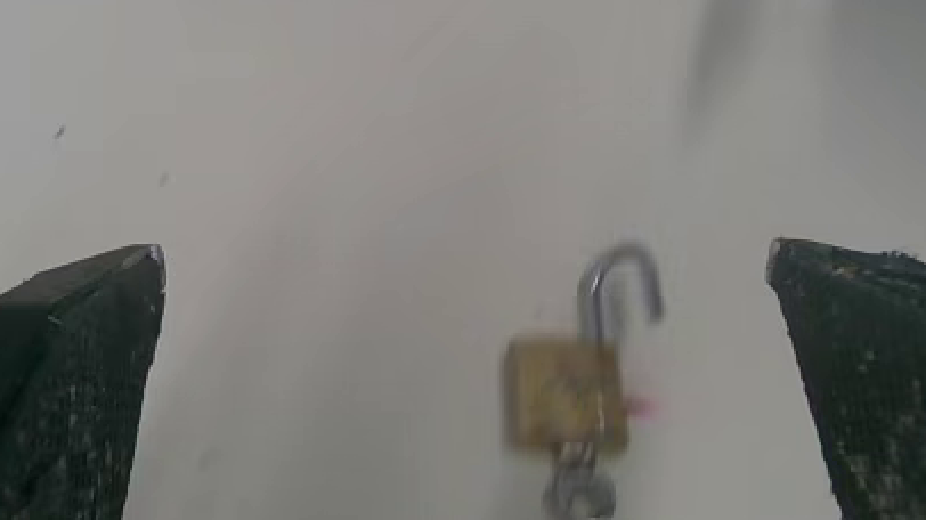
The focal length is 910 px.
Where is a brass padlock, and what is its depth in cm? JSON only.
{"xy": [564, 382], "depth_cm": 19.5}
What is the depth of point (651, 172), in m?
0.232
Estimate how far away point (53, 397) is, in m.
0.071
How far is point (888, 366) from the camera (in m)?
0.079
